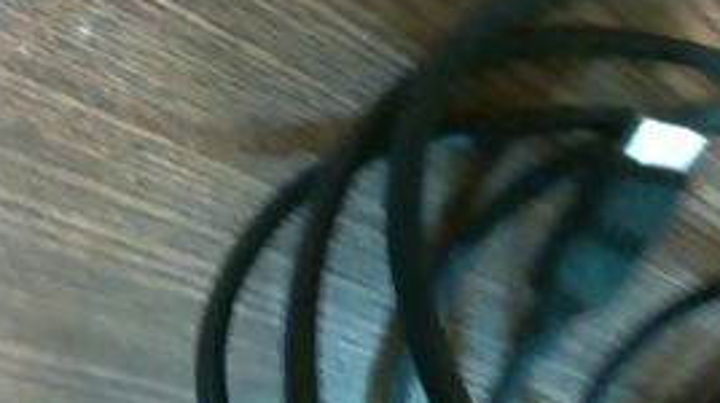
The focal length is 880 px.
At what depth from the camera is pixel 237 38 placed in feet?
0.336

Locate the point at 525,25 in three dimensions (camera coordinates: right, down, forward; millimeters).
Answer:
(22, -23, 111)

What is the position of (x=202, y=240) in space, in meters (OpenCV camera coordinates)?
(-0.020, 0.005, 0.115)

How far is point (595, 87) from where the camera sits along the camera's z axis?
121 millimetres

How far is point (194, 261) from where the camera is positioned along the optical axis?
0.117m

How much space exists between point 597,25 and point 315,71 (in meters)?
0.039

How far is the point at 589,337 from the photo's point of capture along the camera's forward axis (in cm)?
14.8

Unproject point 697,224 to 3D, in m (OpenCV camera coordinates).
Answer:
(0.057, 0.004, 0.142)

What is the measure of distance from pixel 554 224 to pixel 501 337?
0.072ft

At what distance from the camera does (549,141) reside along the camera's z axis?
0.123 meters

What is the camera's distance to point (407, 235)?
108 mm

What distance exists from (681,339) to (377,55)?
8.6cm

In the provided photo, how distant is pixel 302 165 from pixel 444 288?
0.105 feet

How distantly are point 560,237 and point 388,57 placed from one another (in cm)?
4.2

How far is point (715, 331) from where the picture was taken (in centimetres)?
15.8

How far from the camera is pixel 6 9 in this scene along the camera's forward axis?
0.308 ft

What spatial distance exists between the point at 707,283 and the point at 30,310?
0.109 meters

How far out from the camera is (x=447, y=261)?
0.129 meters
